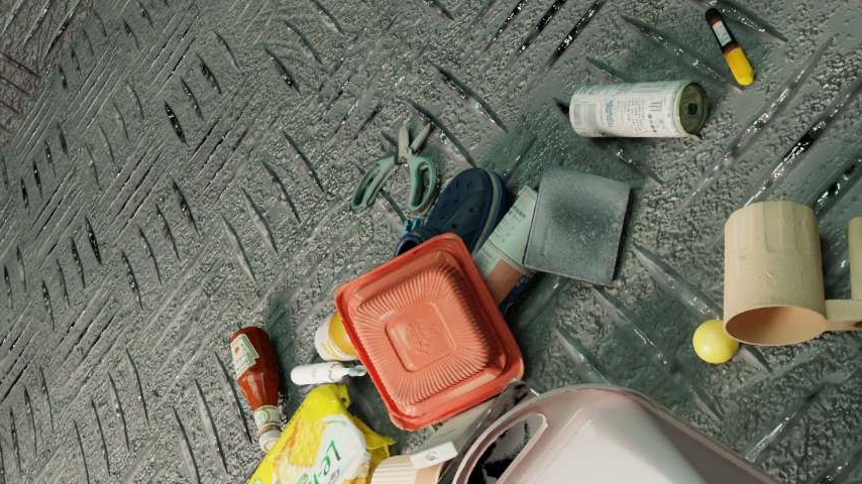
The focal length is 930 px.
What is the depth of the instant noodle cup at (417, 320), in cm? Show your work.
Edge pixels: (392, 259), (469, 409)
True size: about 18.2 cm
Apparent size = sqrt((469 - 392)^2 + (409 - 259)^2) = 169 px
Distance = focal length * true size / apparent size = 930 * 18.2 / 169 = 100.2 cm
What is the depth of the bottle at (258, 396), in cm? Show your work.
Edge pixels: (242, 327), (270, 449)
True size: about 17.6 cm
Apparent size = sqrt((270 - 242)^2 + (449 - 327)^2) = 125 px
Distance = focal length * true size / apparent size = 930 * 17.6 / 125 = 130.9 cm
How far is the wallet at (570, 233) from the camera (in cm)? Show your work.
Edge pixels: (587, 172), (565, 277)
True size: about 11.4 cm
Apparent size = sqrt((587 - 565)^2 + (277 - 172)^2) = 107 px
Distance = focal length * true size / apparent size = 930 * 11.4 / 107 = 99.1 cm
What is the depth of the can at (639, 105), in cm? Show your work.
Edge pixels: (569, 109), (708, 109)
True size: about 15.1 cm
Apparent size = 708 - 569 = 139 px
Distance = focal length * true size / apparent size = 930 * 15.1 / 139 = 101.0 cm
